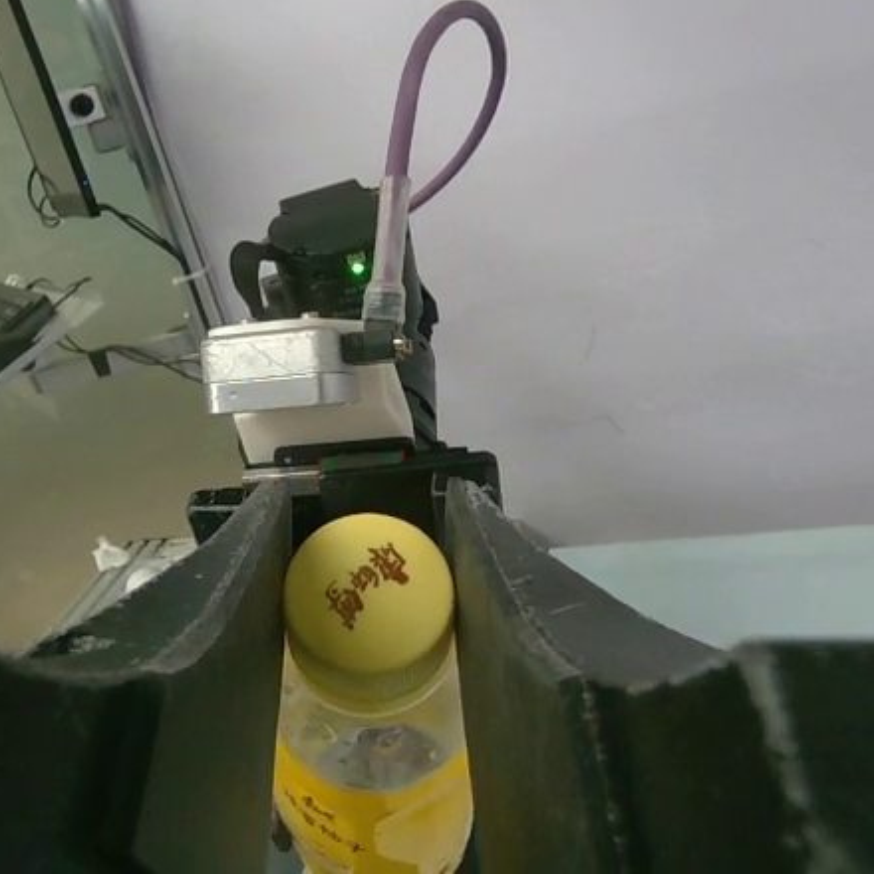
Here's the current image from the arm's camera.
If you pan a magnifier upward starting at the photo's bottom edge, which of the yellow cap seen at x=366, y=581 or the bottle seen at x=372, y=789 does it pass over first?
Options: the yellow cap | the bottle

the bottle

A graduated filter darkens the photo progressively toward its top edge. Which of the bottle seen at x=372, y=789 or the yellow cap seen at x=366, y=581 gets darkened more?
Options: the yellow cap | the bottle

the yellow cap

